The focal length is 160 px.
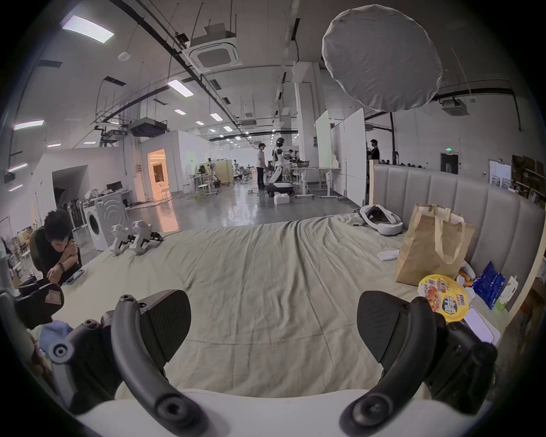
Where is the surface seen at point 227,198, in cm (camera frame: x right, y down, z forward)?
(-136.6, -62.3, 475.4)

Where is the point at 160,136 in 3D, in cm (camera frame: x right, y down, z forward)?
(-499.1, -363.8, 545.0)

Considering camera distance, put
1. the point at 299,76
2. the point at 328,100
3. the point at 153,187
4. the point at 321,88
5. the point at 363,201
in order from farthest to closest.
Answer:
the point at 153,187 > the point at 328,100 > the point at 321,88 > the point at 299,76 > the point at 363,201

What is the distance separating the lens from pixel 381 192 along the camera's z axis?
907 millimetres

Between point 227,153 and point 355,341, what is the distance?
304.12 inches

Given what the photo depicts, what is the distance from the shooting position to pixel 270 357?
0.261 m

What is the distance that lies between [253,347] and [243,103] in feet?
27.401

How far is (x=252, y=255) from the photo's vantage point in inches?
26.40

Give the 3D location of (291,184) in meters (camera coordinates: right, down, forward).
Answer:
(0.471, -0.898, 4.100)

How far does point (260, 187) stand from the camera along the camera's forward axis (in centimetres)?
545.6

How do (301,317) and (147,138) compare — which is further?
(147,138)

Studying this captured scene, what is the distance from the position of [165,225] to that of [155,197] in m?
4.291

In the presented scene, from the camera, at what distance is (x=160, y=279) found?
50.9 centimetres

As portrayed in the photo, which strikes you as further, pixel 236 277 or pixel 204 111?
pixel 204 111

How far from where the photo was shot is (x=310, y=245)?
71.5 centimetres

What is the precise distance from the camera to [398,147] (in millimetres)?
5546

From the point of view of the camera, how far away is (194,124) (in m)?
6.287

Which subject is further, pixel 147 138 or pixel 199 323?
pixel 147 138

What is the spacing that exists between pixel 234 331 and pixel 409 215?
3.108 feet

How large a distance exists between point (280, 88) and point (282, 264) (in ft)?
23.673

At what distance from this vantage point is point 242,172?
6754 millimetres

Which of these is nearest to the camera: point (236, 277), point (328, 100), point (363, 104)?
point (236, 277)

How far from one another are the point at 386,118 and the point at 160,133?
10.834m
